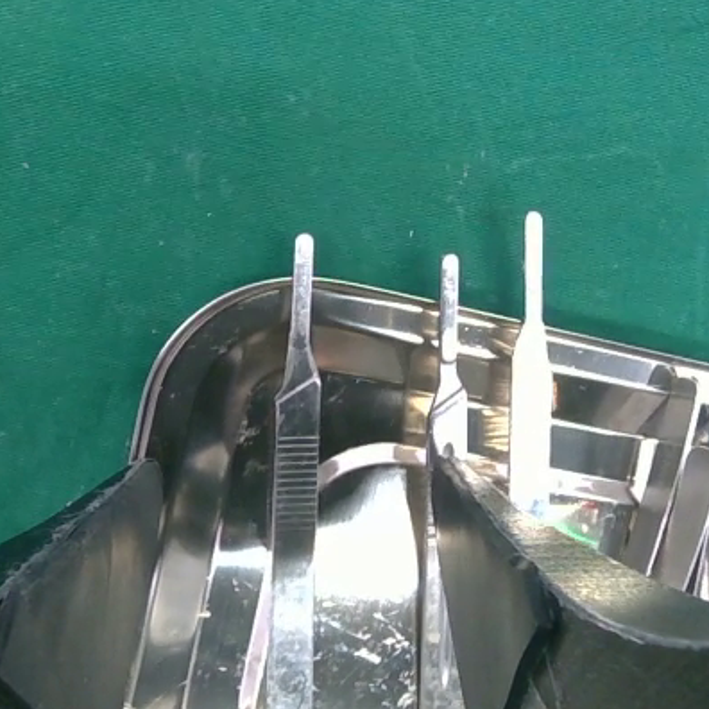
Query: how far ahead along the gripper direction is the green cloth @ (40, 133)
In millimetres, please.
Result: 47 millimetres
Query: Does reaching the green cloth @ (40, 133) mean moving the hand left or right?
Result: left
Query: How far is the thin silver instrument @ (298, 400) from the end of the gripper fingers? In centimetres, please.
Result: 1.5 centimetres
